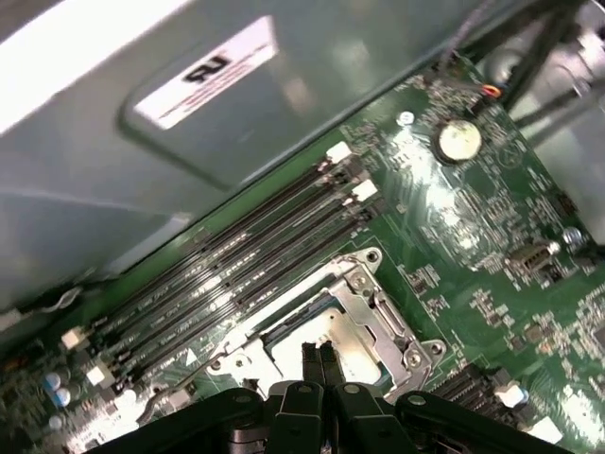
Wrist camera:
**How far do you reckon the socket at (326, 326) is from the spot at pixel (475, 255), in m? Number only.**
0.083

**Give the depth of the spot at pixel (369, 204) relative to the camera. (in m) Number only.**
0.171

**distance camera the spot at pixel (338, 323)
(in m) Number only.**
0.180

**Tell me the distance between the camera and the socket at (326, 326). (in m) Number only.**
0.180

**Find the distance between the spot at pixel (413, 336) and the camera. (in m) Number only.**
0.182

